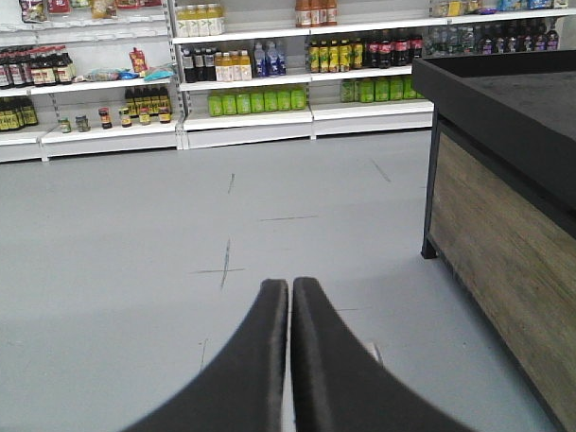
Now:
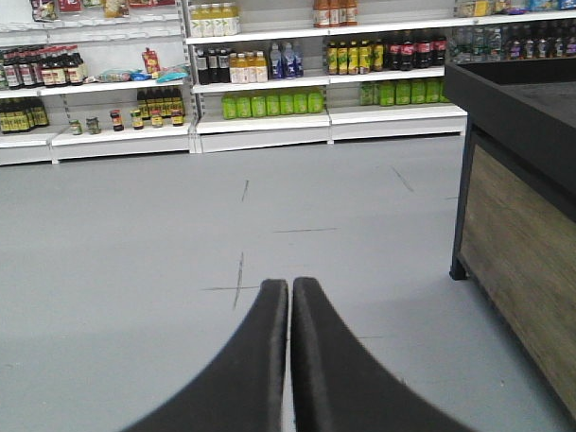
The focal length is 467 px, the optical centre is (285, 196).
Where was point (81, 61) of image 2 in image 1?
[70, 61]
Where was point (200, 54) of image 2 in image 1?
[187, 53]
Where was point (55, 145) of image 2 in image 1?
[45, 142]
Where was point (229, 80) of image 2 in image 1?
[214, 79]
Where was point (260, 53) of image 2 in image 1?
[244, 52]
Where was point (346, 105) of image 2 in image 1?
[328, 102]
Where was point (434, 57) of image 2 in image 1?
[411, 55]
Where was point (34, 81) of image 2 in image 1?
[24, 81]
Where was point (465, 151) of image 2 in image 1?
[432, 139]
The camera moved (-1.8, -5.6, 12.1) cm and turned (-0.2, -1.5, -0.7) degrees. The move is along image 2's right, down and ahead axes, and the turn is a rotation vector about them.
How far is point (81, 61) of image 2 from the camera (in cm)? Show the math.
Same point in image 1: (70, 61)
Lens distortion: small
With the camera's turn undone = (70, 61) rotated by (0.2, 1.5, 0.7) degrees = (86, 58)
Parallax in x = 86 - 81 = 5 px, too small to triangulate
Depth ~ 316.6 cm
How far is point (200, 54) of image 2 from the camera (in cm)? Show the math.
Same point in image 1: (187, 53)
Lens distortion: small
With the camera's turn undone = (187, 53) rotated by (0.2, 1.5, 0.7) degrees = (201, 51)
Parallax in y = 51 - 54 = -3 px, too small to triangulate
Depth ~ 308.9 cm
